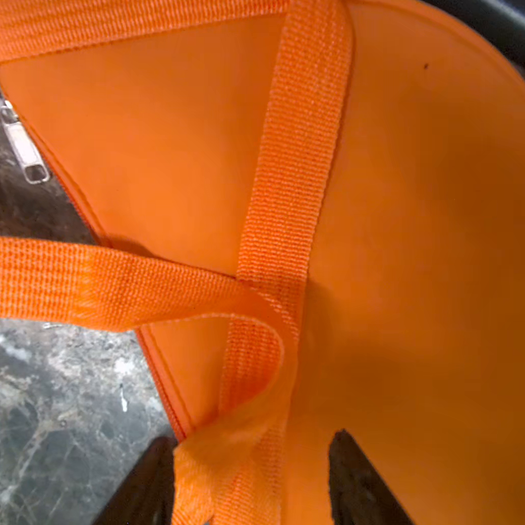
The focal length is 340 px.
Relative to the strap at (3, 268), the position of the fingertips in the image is lower.
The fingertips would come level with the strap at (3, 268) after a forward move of 1.0 in.
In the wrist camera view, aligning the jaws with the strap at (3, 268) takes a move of 2.9 in left and 1.6 in up.
